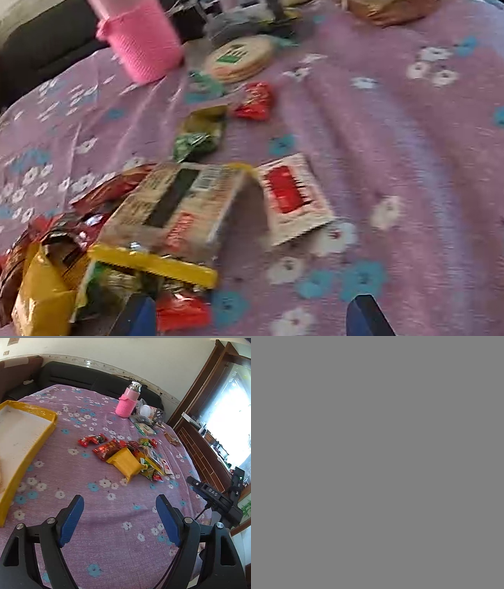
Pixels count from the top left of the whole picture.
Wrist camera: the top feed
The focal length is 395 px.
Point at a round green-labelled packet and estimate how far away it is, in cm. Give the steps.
Pixel: (242, 57)
Endpoints: (208, 74), (276, 44)
Span in pixels = √((276 - 208)² + (74 - 44)²) = 74 px
Actual span ≈ 7.7 cm
Depth = focal length · actual span / span in pixels = 395 · 7.7 / 74 = 41.1 cm
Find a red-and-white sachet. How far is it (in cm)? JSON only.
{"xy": [293, 198], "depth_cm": 23.7}
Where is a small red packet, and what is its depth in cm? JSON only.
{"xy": [182, 312], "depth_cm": 20.3}
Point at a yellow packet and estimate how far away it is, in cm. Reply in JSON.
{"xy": [44, 310], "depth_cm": 20.4}
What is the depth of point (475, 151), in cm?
20.5
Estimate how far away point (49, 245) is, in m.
0.262
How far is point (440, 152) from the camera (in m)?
0.217
